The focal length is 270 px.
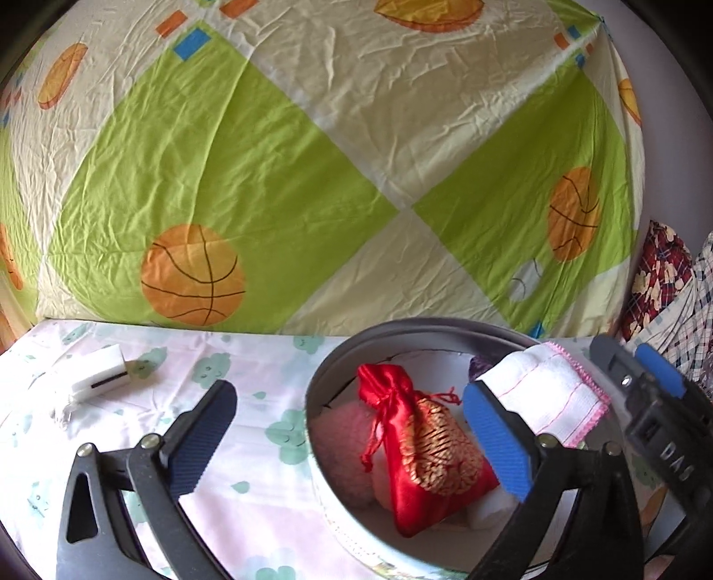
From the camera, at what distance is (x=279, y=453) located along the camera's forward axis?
0.632 ft

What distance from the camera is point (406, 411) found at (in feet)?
0.509

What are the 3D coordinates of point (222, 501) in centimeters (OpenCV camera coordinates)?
(-9.0, 14.0, 14.1)

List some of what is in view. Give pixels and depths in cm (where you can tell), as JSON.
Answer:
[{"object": "small white box", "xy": [100, 373]}, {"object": "basketball-print sheet", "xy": [312, 156], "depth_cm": 23.9}, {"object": "round grey tin", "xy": [428, 328], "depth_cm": 29.0}]

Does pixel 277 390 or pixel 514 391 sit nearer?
pixel 514 391

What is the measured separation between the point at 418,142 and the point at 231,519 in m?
0.372

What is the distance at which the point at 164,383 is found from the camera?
0.244 metres

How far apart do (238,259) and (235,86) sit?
0.194 m

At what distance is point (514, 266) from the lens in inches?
13.26

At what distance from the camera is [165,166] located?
21.7cm

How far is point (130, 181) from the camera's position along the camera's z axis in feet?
0.703

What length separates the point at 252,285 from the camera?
30.9 cm

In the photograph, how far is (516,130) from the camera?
241 millimetres

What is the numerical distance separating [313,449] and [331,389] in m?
0.088

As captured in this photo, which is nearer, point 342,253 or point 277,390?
point 277,390

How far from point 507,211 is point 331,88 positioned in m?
0.266

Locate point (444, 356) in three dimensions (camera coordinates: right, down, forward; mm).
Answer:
(112, 61, 302)

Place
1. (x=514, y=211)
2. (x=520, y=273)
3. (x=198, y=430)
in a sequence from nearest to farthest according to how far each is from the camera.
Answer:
(x=198, y=430), (x=514, y=211), (x=520, y=273)
